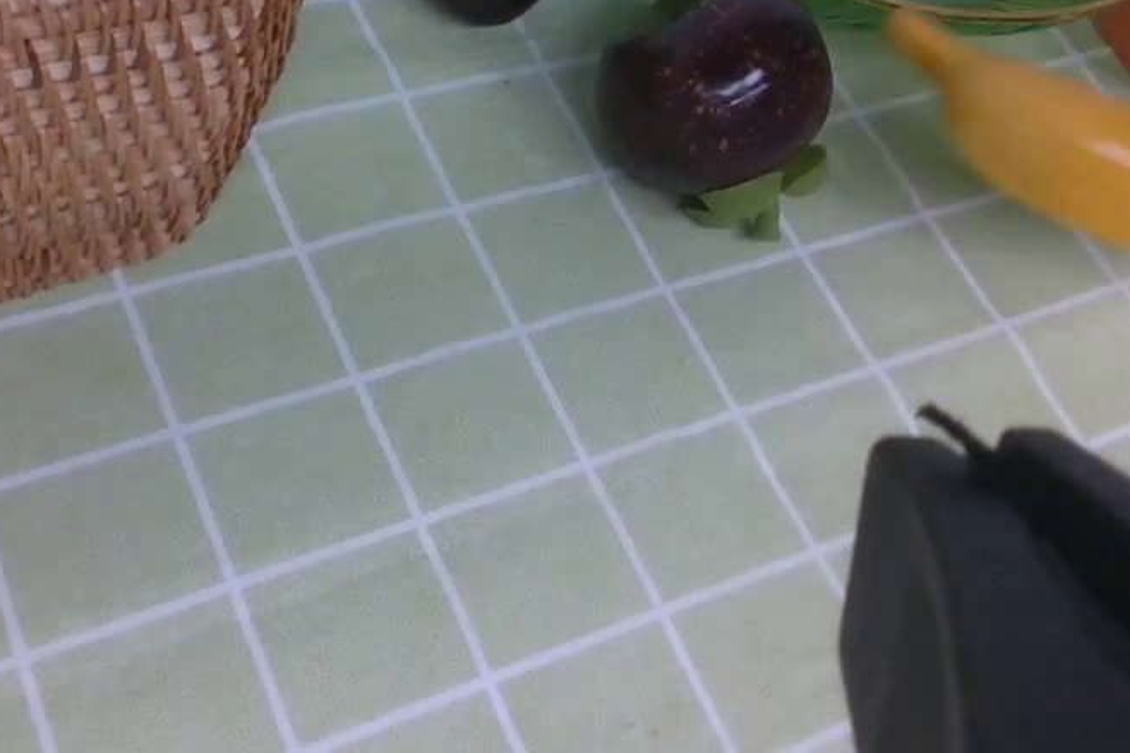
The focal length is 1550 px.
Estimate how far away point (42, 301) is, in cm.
38.2
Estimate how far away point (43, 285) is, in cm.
38.0
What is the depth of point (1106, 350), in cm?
46.2
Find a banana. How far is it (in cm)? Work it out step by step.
Pixel: (1115, 162)
Edge pixels: (1071, 229), (1112, 96)
Apparent size = √((1112 − 1071)² + (229 − 96)²) = 139 px
True size ≈ 3.5 cm
Distance from the camera = focal length × true size / apparent size = 1550 × 3.5 / 139 = 39.0 cm
